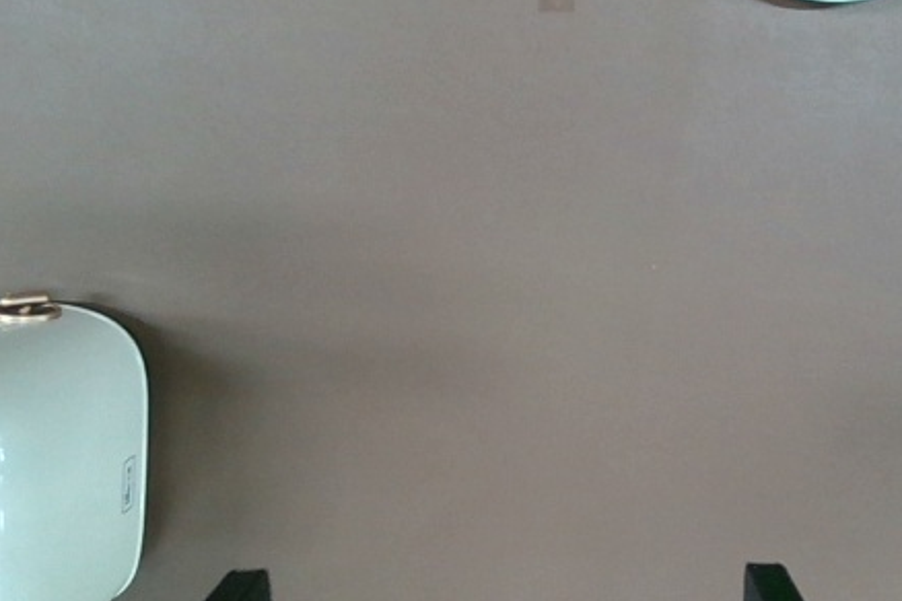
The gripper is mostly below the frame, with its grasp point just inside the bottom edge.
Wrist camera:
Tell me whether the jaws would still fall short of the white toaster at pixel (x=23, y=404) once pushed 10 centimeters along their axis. Yes.
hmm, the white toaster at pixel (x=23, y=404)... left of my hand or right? From what I can see, left.
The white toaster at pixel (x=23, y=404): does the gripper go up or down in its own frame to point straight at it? Move down.
